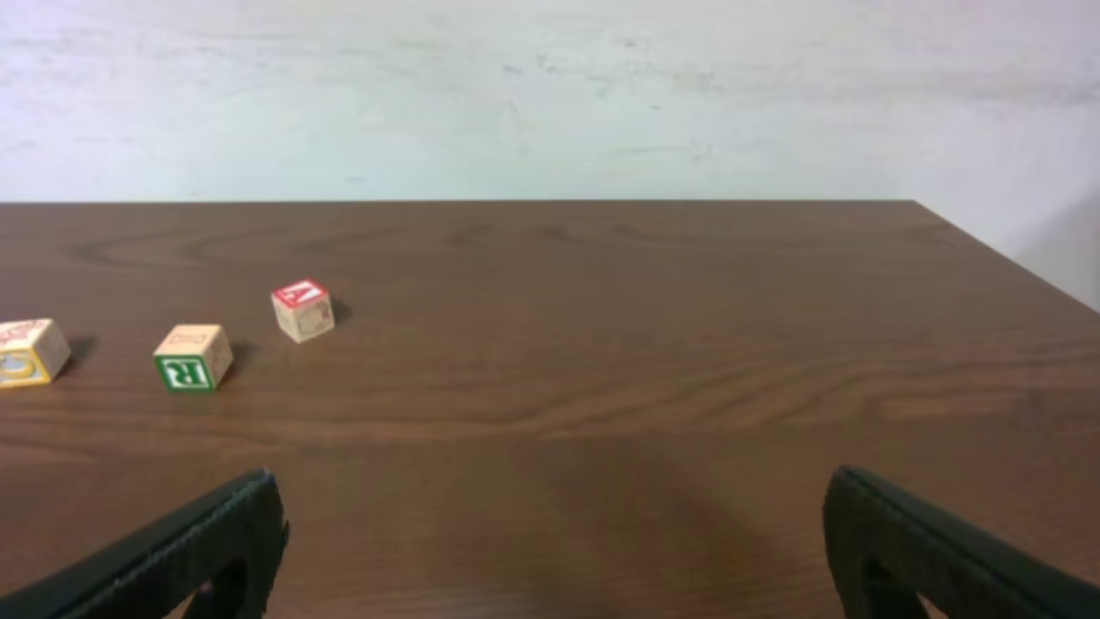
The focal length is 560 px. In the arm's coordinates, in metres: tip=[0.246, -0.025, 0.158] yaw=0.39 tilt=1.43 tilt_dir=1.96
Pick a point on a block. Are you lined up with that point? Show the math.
Block: pixel (31, 341)
Where the gripper would land if it went straight down: below the image
Gap right in the image ≈ -0.312 m
Gap up in the image ≈ 0.208 m
Image right, in the arm's axes = (cos(yaw), sin(yaw)) = (cos(0.39), sin(0.39)) = (0.925, 0.380)
Image up, in the arm's axes = (-sin(yaw), cos(yaw)) = (-0.380, 0.925)
Move = gap right × image right + gap up × image up = -0.312 × (0.925, 0.380) + 0.208 × (-0.380, 0.925) = (-0.368, 0.074) m
Goal = tip + move = (0.246, -0.025) + (-0.368, 0.074) = (-0.122, 0.049) m
Length of the move = √((-0.368)² + 0.074²) = 0.375 m
Lined up (within 0.02 m)? 0.375 ≥ 0.02, so no
